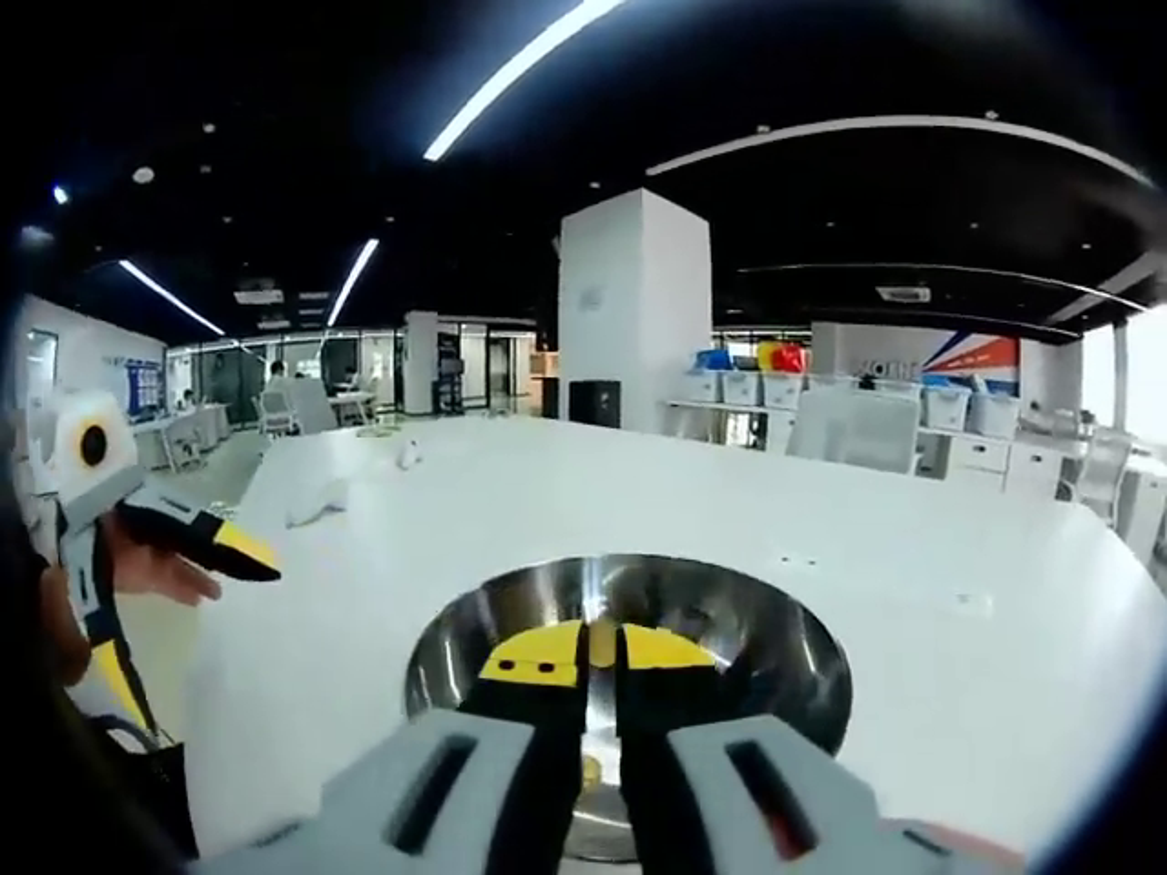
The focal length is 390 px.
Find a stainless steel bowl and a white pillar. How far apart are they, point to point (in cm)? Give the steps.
Stainless steel bowl: pixel (792, 673), depth ≈ 13.7 cm
White pillar: pixel (633, 254), depth ≈ 280.6 cm
Offset in the image plane ≈ 160.6 cm
Depth offset = 280.6 − 13.7 = 266.9 cm
Total distance = √(offset in the image plane² + depth offset²) = √(160.6² + 266.9²) = 311.5 cm
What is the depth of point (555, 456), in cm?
94.9
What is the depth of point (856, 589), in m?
0.314
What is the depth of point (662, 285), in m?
2.921
